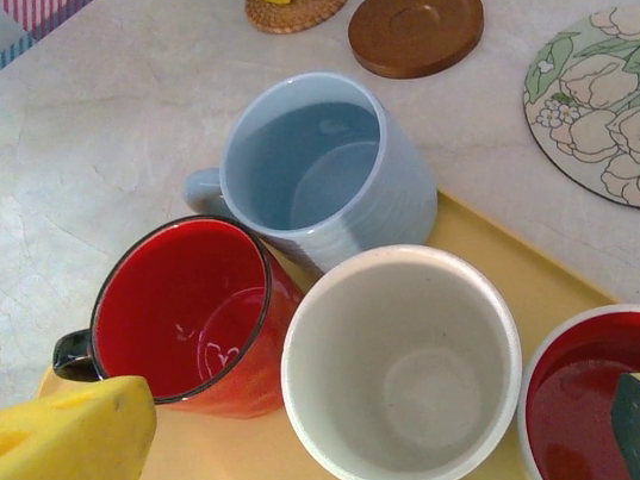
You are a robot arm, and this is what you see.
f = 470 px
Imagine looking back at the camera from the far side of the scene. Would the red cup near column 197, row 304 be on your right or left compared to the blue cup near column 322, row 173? Right.
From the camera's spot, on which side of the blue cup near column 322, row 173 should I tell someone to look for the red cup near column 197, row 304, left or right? Left.
